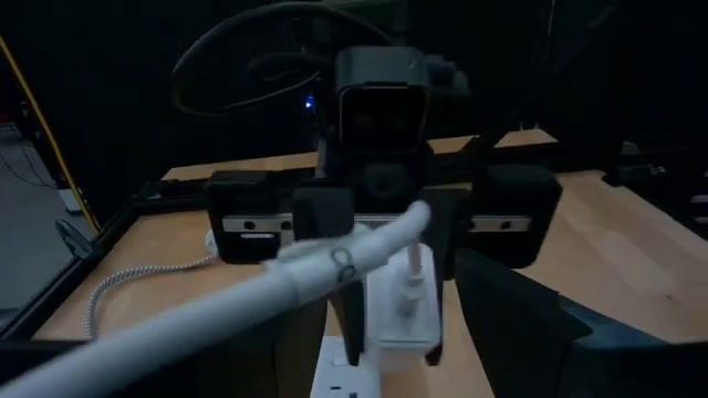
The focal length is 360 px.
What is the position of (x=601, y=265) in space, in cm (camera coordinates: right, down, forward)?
(26.5, 6.9, 38.5)

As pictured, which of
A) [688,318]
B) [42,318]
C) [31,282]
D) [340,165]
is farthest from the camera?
[31,282]

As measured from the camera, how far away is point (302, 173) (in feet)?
1.999

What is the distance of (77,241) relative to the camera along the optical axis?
45.8 cm

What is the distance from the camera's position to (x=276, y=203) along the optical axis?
0.627 feet

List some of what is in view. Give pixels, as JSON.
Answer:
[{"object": "thin white cable", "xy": [277, 293]}]

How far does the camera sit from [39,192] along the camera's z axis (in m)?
2.708

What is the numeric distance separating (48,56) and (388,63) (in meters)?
1.281

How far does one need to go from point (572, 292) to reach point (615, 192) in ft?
0.775

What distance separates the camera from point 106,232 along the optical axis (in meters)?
0.496

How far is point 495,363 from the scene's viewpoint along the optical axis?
82mm

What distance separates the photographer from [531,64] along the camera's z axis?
106.0 cm

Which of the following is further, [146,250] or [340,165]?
[146,250]

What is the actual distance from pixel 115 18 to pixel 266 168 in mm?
699

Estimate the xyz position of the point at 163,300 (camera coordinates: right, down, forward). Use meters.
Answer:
(-0.215, 0.108, 0.394)

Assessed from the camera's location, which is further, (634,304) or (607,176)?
(607,176)

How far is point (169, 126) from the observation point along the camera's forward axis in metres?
1.082

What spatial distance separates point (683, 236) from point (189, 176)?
0.733 m
